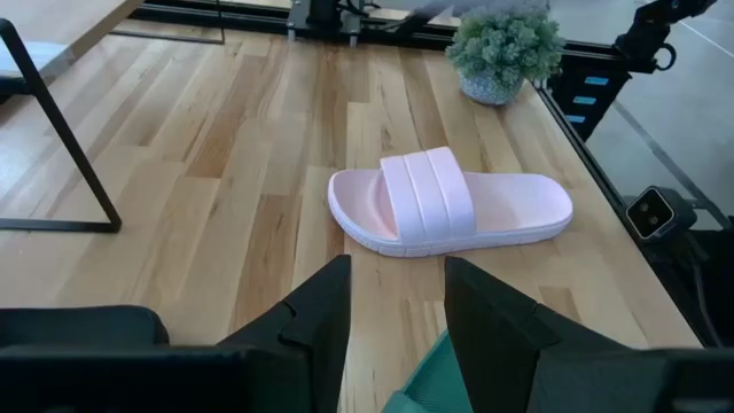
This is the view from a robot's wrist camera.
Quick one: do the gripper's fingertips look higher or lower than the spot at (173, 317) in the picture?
The gripper's fingertips are higher in the picture.
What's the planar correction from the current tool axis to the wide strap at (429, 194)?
Shift 4.3 centimetres to the right and 4.6 centimetres down.
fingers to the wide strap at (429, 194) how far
23.2 centimetres from the fingertips.
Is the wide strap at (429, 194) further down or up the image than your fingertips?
In the image, the wide strap at (429, 194) appears further up.
